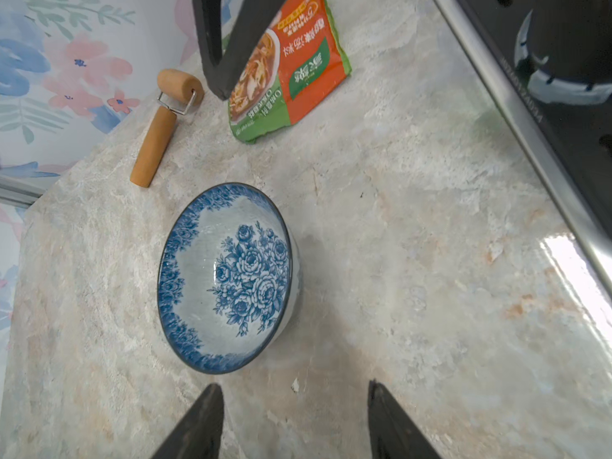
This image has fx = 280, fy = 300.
In the camera's view, which way, left or right, should the wooden roller be pushed to move it toward the gripper?
Right.
A point further along the ray from the wooden roller past the green-orange soup packet at (288, 65) lies on which side of the green-orange soup packet at (288, 65), right or left?
Right.
